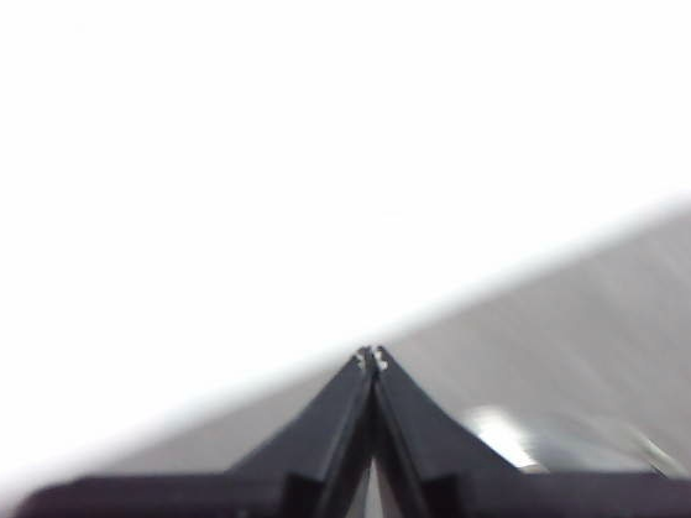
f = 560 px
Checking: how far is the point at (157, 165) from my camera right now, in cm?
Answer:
68.4 cm
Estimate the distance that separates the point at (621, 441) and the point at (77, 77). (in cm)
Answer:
69.8 cm
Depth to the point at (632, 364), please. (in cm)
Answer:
70.0 cm
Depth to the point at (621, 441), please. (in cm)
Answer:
59.2 cm
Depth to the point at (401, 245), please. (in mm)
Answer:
885 mm
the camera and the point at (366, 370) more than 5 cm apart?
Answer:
yes
